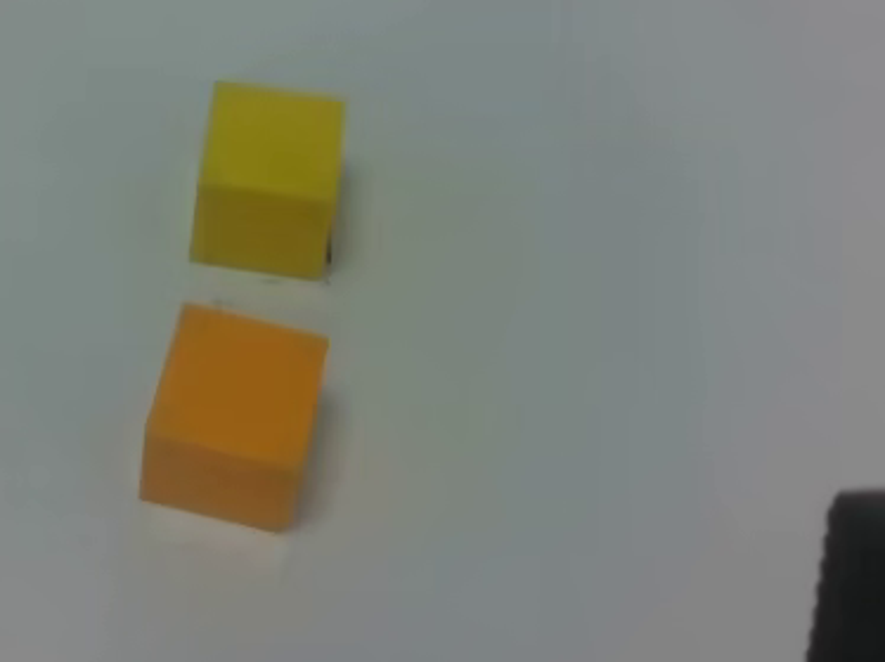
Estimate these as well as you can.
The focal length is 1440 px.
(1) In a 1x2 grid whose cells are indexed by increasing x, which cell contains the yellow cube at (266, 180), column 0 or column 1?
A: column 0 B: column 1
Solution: A
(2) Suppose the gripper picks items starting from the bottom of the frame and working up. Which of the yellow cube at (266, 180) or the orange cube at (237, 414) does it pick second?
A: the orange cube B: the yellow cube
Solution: B
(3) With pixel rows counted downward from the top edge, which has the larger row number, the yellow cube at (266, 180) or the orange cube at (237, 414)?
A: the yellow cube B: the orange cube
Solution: B
